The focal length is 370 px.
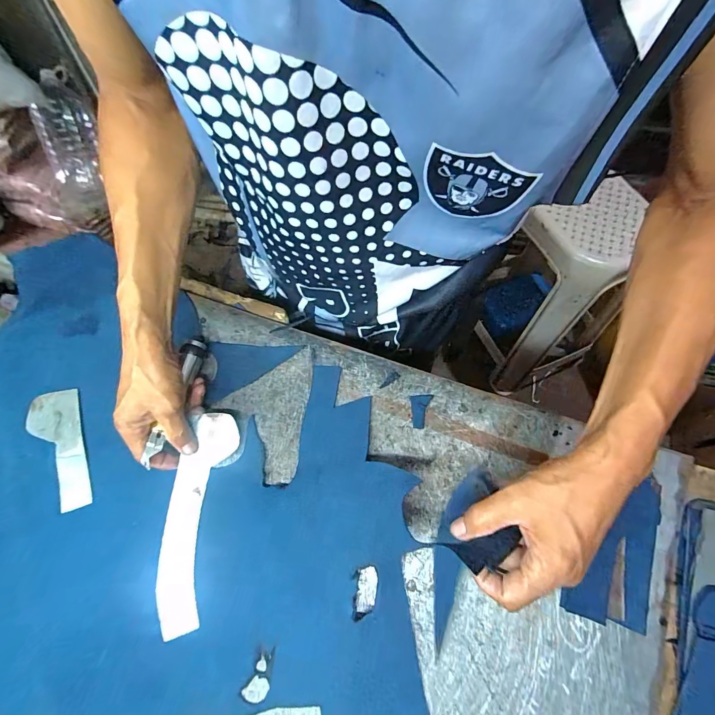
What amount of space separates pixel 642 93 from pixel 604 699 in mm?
454

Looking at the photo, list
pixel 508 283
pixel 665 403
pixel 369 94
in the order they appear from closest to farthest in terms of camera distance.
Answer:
pixel 369 94
pixel 665 403
pixel 508 283

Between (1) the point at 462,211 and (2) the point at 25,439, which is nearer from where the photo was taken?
(1) the point at 462,211

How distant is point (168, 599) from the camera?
35.6 centimetres

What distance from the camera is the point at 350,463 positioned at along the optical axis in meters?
0.387

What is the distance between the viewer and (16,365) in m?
0.462

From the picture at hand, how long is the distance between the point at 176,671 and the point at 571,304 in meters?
1.009

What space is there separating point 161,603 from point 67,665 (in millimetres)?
106

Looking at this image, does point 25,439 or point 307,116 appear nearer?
point 307,116

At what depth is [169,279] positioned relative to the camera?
1.219 ft

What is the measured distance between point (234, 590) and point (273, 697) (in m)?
0.096

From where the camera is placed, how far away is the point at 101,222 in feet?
4.676

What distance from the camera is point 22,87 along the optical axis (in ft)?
4.183

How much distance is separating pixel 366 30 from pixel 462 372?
126.0 centimetres

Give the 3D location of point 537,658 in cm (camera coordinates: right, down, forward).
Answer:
(16.4, 27.5, 33.5)

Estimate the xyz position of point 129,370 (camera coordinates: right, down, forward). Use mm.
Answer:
(-217, 13, 349)

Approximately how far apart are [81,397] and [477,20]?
50.4cm

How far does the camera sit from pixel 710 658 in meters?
0.318

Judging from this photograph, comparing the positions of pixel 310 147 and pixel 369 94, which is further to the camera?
pixel 310 147

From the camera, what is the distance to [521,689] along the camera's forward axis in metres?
0.328

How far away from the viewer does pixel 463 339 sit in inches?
53.02

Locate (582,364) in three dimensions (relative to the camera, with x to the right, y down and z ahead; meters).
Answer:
(0.783, 0.025, 1.282)

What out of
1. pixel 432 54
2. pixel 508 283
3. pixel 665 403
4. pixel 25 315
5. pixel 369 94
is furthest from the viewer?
pixel 508 283
